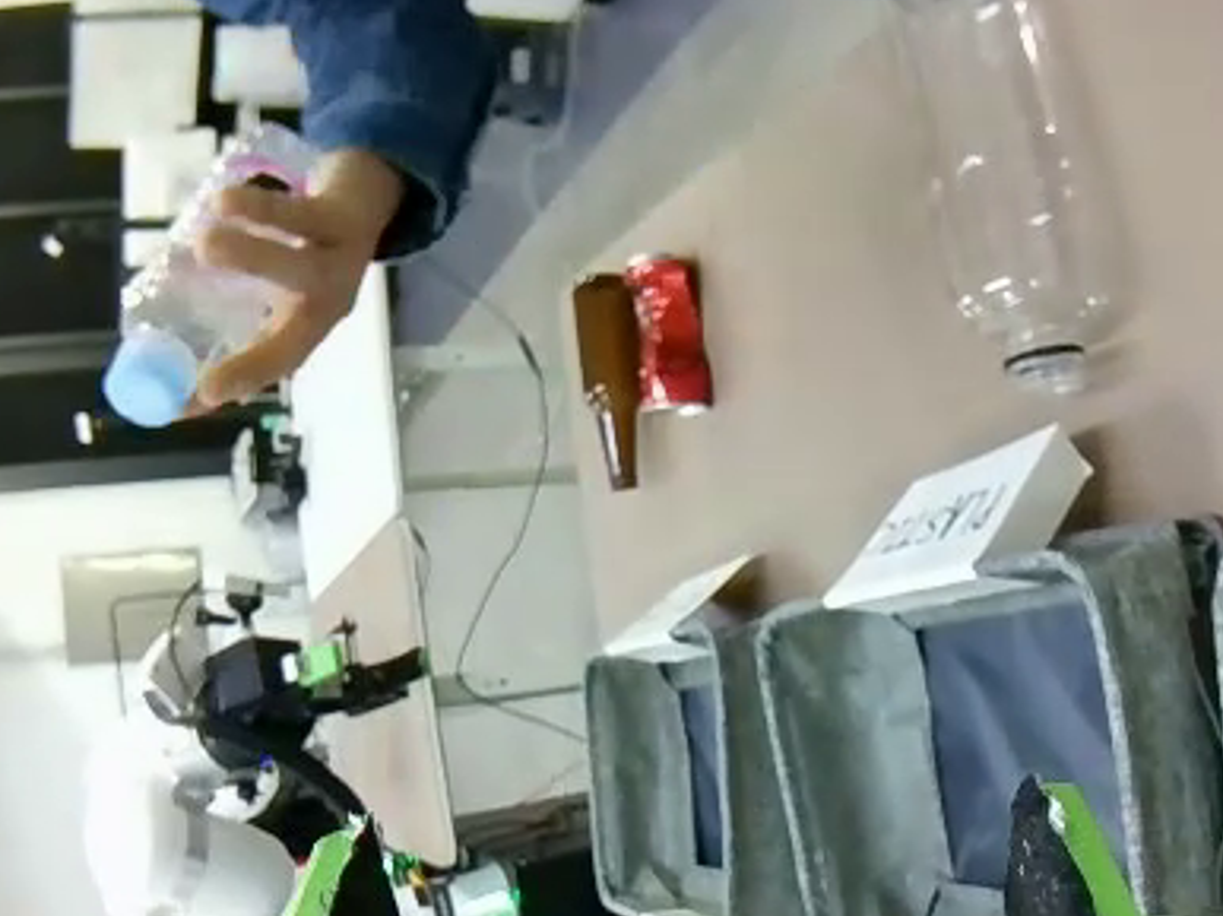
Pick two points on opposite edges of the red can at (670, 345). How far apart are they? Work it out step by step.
Physical span ≈ 12.7 cm
Opposite edges: (659, 256), (678, 410)
Span in the image = sqrt((678 - 659)^2 + (410 - 256)^2) = 155 px
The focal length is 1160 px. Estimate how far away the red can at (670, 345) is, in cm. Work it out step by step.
Depth = focal length * physical span / span in the image = 1160 * 12.7 / 155 = 95.0 cm
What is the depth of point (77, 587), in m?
5.250
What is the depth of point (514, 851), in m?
2.045
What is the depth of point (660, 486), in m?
1.018
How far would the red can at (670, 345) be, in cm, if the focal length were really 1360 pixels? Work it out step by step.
Depth = focal length * physical span / span in the image = 1360 * 12.7 / 155 = 111.4 cm
